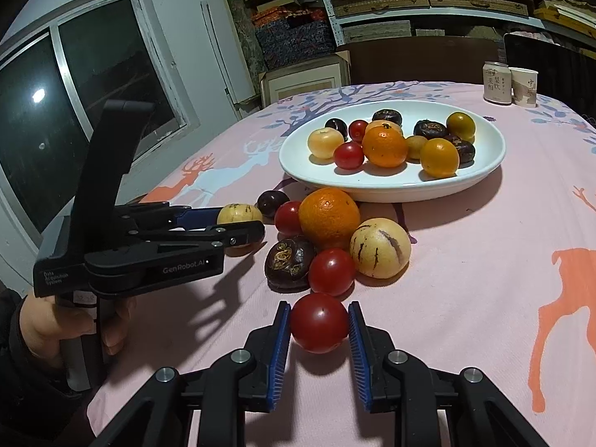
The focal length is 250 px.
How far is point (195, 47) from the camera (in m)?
1.032
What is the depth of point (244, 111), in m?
1.498
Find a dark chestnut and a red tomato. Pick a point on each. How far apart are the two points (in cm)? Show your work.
Dark chestnut: at (289, 258), depth: about 17.0 cm
Red tomato: at (319, 320), depth: about 11.1 cm
Offset across the image: about 3.2 cm
Depth offset = 17.0 - 11.1 = 5.9 cm
Straight-line distance = sqrt(offset across the image^2 + depth offset^2) = sqrt(3.2^2 + 5.9^2) = 6.7 cm
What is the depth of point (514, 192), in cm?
18.7
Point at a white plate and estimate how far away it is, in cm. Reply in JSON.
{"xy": [294, 154], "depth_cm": 28.8}
